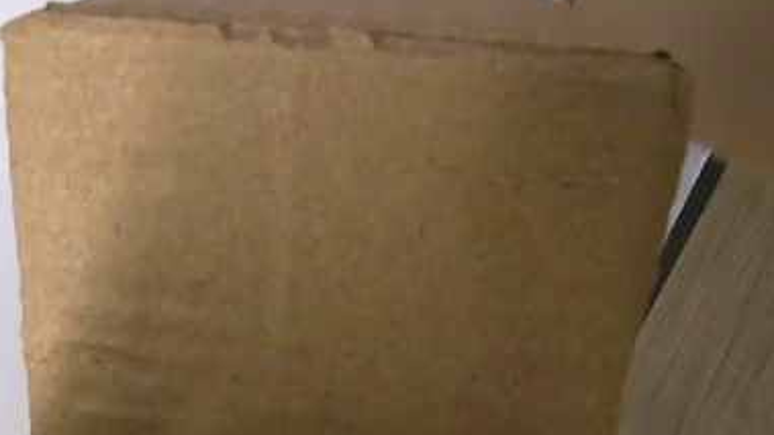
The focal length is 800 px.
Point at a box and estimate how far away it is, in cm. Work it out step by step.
Location: (344, 186)
Opposite edges: (24, 308), (644, 311)
Size in pixels = √((644 − 24)² + (311 − 308)²) = 620 px
Physical size ≈ 5.2 cm
Depth = focal length × physical size ÷ size in pixels = 800 × 5.2 ÷ 620 = 6.7 cm
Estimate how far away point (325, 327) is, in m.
0.066
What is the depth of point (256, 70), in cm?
5.9
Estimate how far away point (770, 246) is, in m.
0.430
